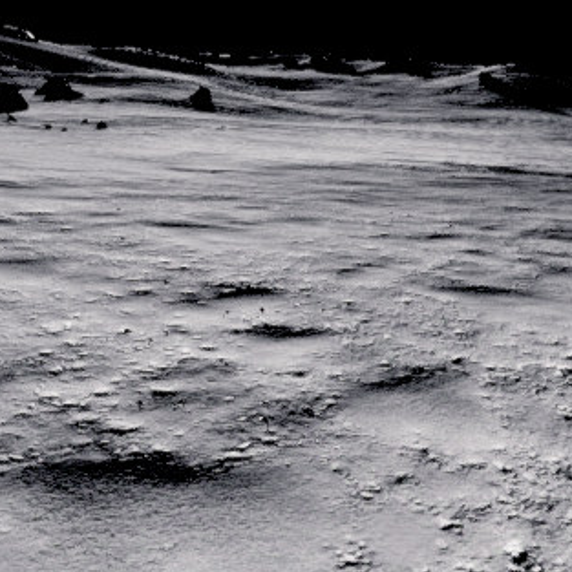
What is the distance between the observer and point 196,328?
4.46m

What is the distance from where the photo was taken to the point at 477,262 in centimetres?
692

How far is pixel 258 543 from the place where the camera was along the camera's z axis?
2.21m

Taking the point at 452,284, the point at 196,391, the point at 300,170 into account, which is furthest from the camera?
the point at 300,170

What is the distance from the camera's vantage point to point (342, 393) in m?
3.44

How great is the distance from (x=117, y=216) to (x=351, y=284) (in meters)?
4.21

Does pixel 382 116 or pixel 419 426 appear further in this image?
pixel 382 116

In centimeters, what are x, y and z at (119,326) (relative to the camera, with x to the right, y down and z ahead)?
(-114, 28, 445)

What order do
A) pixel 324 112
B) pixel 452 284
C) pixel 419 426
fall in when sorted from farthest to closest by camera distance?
1. pixel 324 112
2. pixel 452 284
3. pixel 419 426

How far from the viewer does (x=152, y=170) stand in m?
14.1

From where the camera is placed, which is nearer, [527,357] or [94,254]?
[527,357]

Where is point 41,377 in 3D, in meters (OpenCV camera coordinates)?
(-1.33, 0.51, 3.58)

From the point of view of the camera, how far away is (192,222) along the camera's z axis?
8.54 metres

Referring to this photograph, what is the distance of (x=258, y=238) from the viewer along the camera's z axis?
7.67 metres

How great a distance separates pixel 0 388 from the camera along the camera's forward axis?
3441mm

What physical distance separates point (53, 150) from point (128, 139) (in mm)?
4625

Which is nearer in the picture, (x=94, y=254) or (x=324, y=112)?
(x=94, y=254)

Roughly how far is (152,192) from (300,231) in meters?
3.72

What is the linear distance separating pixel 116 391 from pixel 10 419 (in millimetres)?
507

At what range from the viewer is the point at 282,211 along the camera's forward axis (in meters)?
9.83

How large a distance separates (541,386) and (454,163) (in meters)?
17.4

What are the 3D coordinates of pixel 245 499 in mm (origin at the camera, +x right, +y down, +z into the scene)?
(-145, 873, 2469)

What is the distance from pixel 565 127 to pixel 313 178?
50.7 m
